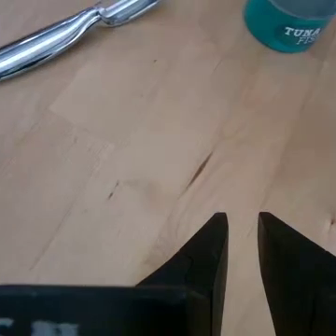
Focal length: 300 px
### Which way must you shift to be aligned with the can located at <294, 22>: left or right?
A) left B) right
B) right

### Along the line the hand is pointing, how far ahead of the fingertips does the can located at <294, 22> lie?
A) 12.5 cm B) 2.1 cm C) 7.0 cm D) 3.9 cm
A) 12.5 cm

